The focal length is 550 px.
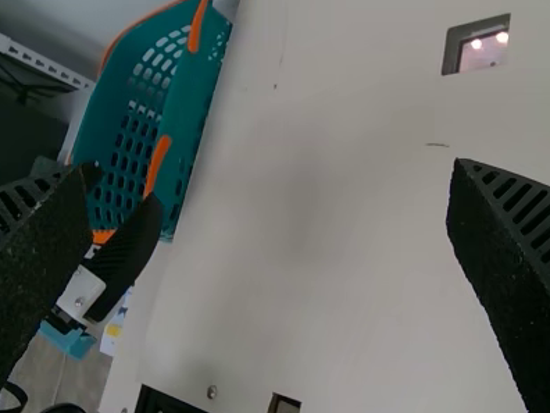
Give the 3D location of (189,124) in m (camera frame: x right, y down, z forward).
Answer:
(-0.114, -0.111, 0.736)

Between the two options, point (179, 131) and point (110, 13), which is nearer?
point (179, 131)

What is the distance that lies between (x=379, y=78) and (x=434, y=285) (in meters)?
0.23

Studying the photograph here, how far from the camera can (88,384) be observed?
89.83 inches

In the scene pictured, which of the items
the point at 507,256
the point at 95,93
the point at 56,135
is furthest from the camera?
the point at 56,135

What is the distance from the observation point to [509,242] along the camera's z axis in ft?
0.29

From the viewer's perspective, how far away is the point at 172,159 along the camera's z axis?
72.0cm

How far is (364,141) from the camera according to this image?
540 mm

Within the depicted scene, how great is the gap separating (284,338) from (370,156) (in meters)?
0.20

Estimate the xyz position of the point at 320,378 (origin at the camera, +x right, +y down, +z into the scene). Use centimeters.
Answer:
(4.1, 15.4, 49.4)

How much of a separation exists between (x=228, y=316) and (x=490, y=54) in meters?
0.38

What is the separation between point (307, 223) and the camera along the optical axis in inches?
22.13

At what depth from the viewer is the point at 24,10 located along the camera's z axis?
124.4 cm

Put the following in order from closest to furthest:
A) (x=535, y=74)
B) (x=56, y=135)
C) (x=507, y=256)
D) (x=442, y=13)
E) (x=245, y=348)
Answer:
(x=507, y=256), (x=535, y=74), (x=442, y=13), (x=245, y=348), (x=56, y=135)

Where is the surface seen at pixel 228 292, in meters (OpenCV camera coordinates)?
(-0.051, 0.096, 0.619)

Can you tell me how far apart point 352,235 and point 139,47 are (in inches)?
23.78

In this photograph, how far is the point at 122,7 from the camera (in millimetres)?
1127

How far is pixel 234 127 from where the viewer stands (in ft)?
2.32

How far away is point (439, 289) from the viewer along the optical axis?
0.44 metres

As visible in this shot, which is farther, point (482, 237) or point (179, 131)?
point (179, 131)

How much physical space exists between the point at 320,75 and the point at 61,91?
0.96m

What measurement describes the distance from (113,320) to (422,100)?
101.6 cm

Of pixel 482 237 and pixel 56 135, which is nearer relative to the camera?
pixel 482 237
